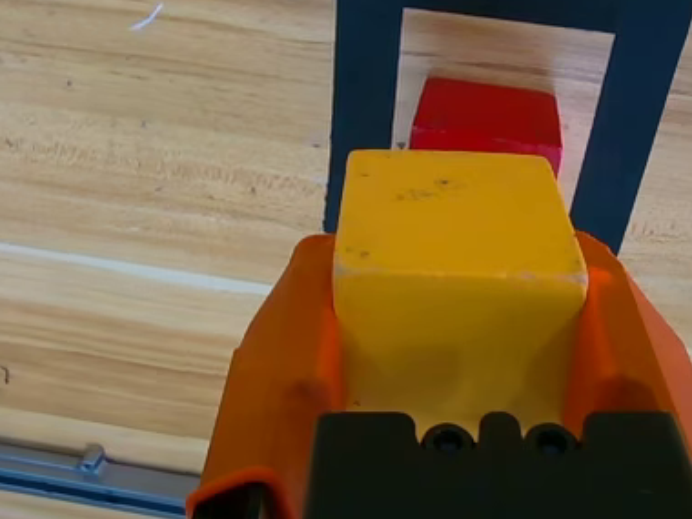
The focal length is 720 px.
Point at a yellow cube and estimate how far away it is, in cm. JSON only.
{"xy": [457, 257], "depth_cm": 11.5}
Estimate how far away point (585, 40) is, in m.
0.209
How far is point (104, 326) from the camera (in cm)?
28.7
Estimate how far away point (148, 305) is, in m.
0.279
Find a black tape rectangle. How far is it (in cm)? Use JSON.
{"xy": [368, 59], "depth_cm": 21.9}
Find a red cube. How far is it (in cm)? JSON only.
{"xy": [487, 115], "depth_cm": 20.0}
